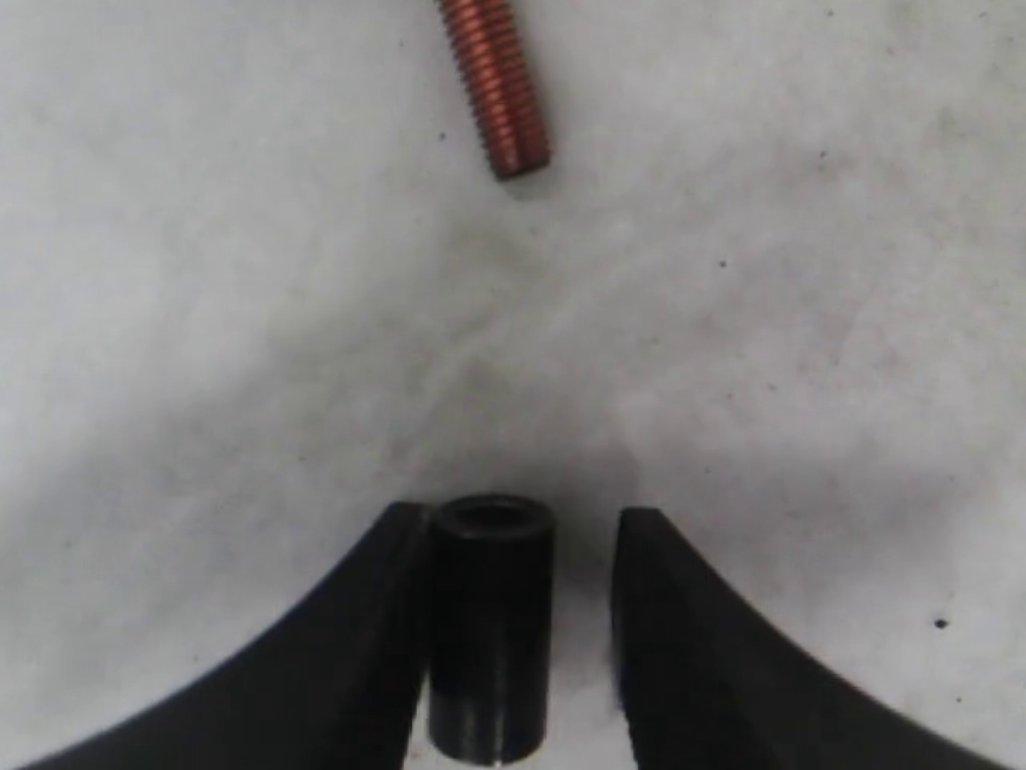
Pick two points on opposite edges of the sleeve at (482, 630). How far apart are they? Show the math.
True size ≈ 1.6 cm
Edges: (428, 630), (550, 630)
Size in pixels = 550 - 428 = 122 px
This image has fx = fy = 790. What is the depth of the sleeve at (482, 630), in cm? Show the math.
Depth = focal length × true size / size in pixels = 790 × 1.6 / 122 = 10.4 cm
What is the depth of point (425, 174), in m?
0.108
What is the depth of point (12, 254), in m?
0.102
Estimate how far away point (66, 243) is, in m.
0.103
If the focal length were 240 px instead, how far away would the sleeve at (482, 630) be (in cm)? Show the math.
Depth = focal length × true size / size in pixels = 240 × 1.6 / 122 = 3.1 cm
